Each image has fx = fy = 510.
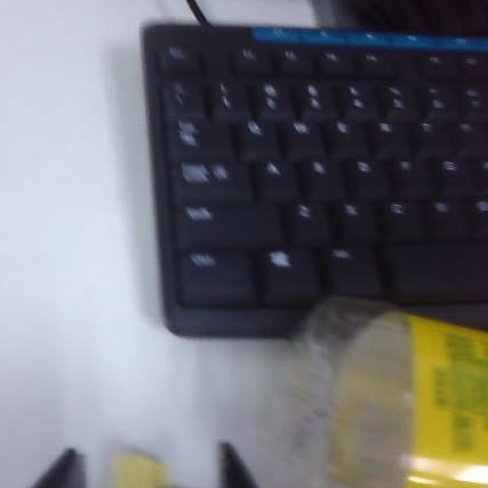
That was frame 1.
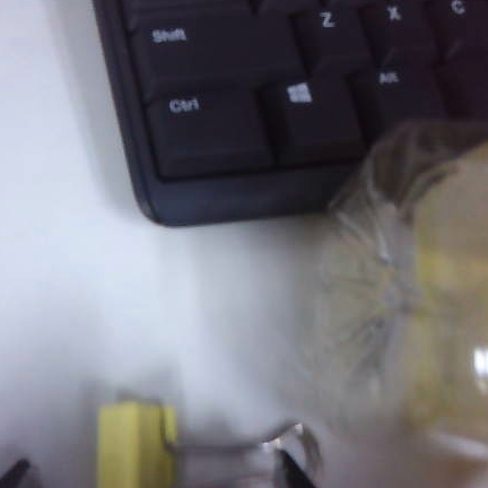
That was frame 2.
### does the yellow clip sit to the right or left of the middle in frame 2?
left

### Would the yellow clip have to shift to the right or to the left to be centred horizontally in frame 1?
right

